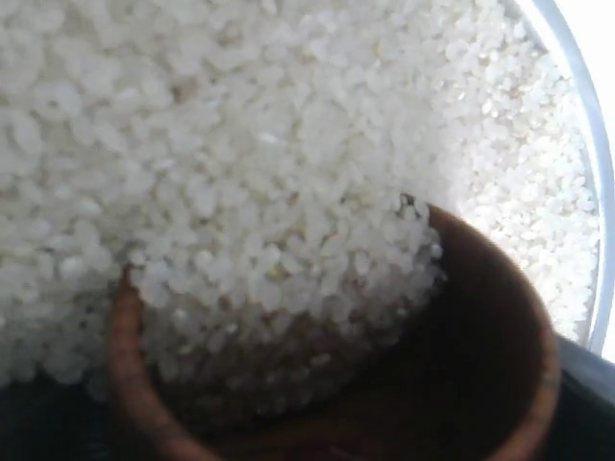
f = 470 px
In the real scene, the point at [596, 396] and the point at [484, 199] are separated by 74 mm, point to point.
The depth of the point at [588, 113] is 146 mm.
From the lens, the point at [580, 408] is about 73 mm away.
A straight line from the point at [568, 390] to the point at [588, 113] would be 102 mm long.
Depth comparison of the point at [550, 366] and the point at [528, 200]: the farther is the point at [528, 200].
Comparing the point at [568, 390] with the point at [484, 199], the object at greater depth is the point at [484, 199].
